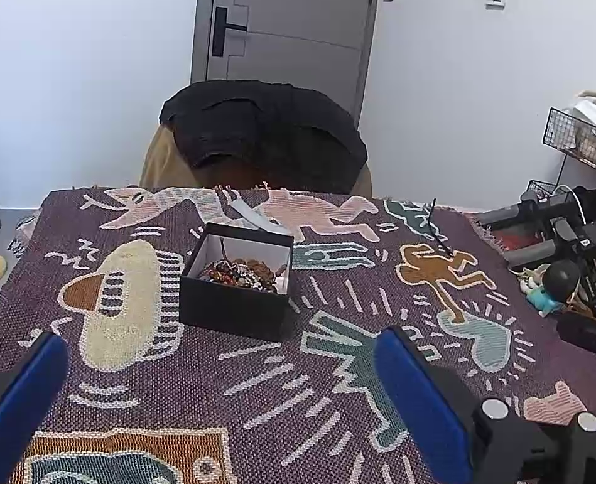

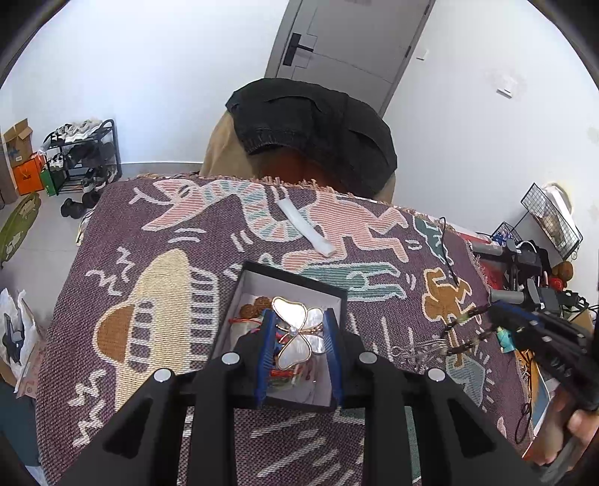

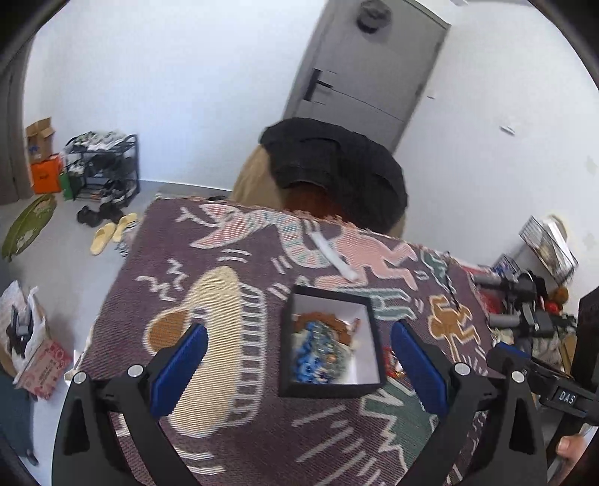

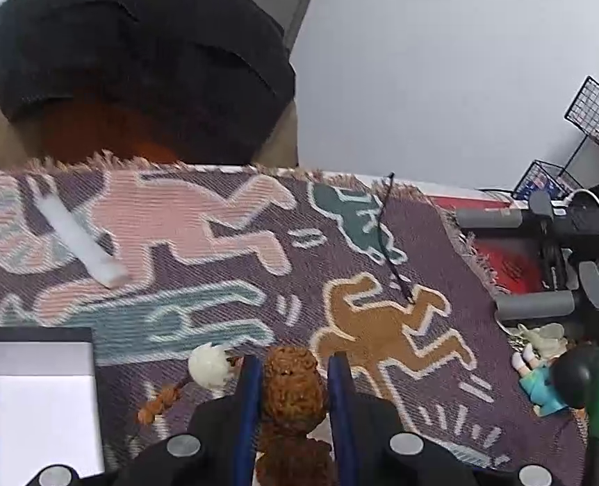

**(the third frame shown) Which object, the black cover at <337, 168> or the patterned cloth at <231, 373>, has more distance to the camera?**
The black cover is further away.

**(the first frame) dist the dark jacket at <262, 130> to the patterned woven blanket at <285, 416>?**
I'd say 649 millimetres.

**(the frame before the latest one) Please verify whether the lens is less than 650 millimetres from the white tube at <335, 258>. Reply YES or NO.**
YES

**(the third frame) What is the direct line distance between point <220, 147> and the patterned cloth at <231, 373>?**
That's roughly 1578 millimetres.

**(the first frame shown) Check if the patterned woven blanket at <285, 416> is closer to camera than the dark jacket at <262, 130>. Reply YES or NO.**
YES

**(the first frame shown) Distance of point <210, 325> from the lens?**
Around 374 millimetres.

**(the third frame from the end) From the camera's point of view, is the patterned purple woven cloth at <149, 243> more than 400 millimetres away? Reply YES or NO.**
NO

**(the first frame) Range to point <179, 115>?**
Roughly 734 millimetres from the viewpoint.

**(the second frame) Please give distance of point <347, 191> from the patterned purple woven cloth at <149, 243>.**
It's about 476 millimetres.

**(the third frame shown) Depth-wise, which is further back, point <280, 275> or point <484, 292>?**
point <484, 292>

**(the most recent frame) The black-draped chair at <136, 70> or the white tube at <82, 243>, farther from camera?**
The black-draped chair is more distant.

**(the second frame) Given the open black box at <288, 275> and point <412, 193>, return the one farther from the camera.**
Point <412, 193> is deeper.

